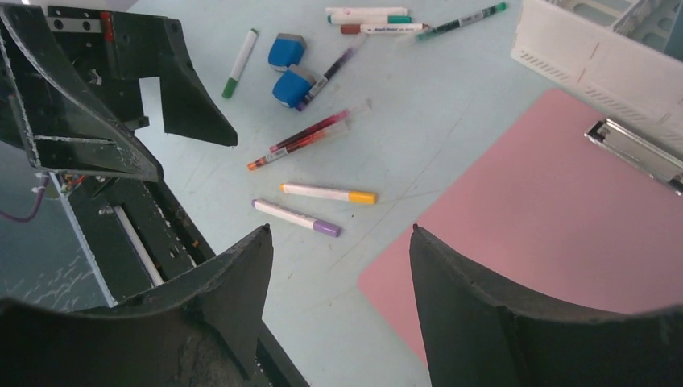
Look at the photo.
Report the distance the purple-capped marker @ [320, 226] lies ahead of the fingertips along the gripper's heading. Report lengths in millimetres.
roughly 143 millimetres
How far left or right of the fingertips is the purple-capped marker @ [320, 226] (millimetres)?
left: 25 millimetres
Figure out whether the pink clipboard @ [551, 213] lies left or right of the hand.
right
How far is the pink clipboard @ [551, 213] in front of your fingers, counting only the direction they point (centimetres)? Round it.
roughly 12 centimetres
